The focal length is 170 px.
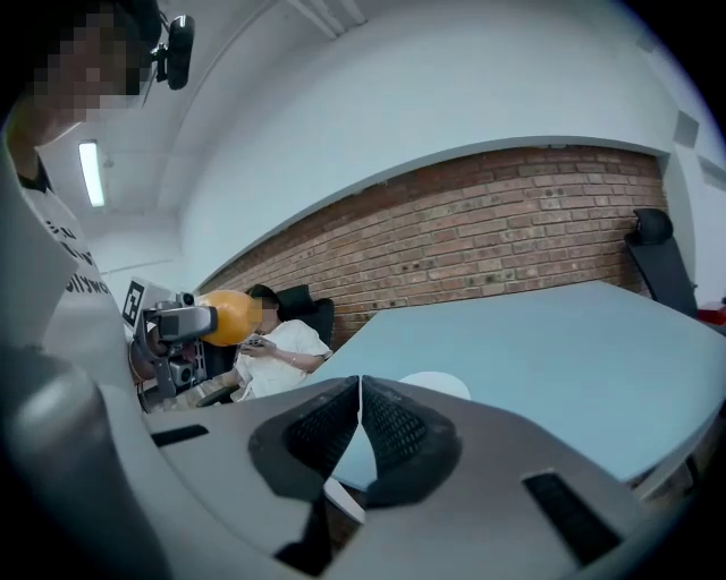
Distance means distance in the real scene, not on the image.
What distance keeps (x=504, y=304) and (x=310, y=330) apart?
2.864ft

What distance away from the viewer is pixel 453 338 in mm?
485

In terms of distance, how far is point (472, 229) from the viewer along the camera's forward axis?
0.694 meters

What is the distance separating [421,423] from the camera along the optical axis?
2.10 inches

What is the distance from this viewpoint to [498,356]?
0.335 meters

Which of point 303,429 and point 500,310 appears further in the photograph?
point 500,310

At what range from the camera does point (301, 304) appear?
0.933 metres

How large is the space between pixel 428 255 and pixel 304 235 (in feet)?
2.693

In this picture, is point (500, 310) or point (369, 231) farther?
point (369, 231)

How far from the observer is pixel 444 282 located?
2.659ft

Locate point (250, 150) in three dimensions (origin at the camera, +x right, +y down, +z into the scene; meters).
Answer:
(-0.904, -1.164, 1.003)

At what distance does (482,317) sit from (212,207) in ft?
8.216

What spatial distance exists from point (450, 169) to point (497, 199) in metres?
0.262

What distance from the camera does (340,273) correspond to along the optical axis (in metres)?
1.067

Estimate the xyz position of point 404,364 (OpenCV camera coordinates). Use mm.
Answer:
(115, 191, 429)

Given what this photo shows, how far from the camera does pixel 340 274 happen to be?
1069mm

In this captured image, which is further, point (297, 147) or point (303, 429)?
point (297, 147)

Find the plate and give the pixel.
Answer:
(437, 387)
